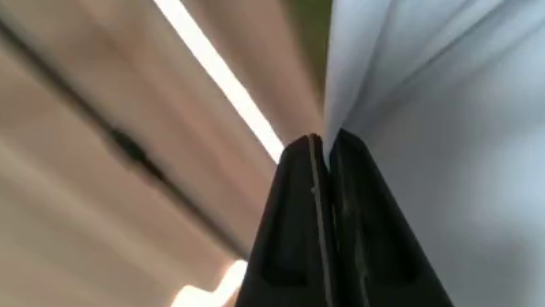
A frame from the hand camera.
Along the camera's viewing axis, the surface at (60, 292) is 1151 millimeters out.
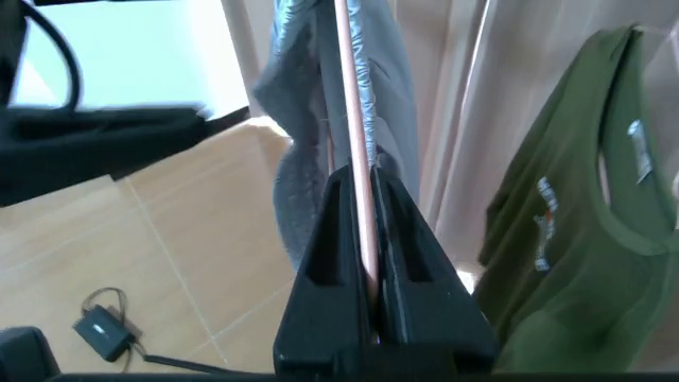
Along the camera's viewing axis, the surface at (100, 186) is 1758 millimeters out.
